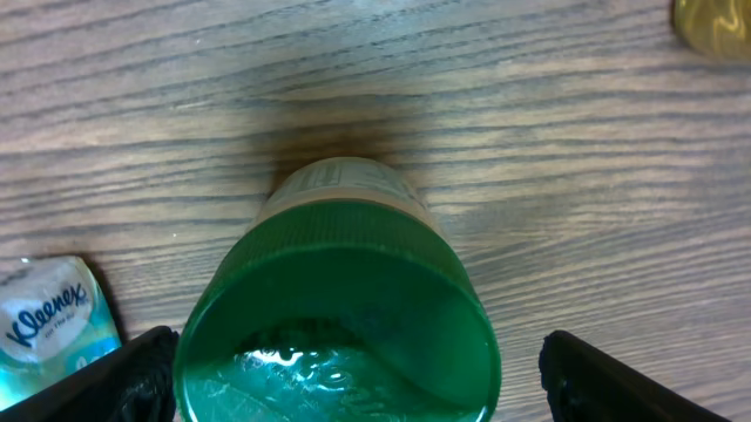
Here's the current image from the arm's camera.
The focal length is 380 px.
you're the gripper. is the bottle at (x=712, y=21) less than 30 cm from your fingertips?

yes

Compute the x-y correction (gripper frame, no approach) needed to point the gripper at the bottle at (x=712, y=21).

11.5 cm right, 7.6 cm up

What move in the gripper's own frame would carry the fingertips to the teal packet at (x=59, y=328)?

10.8 cm left, 2.1 cm down, 2.9 cm forward

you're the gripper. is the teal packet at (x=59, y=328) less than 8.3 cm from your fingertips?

no

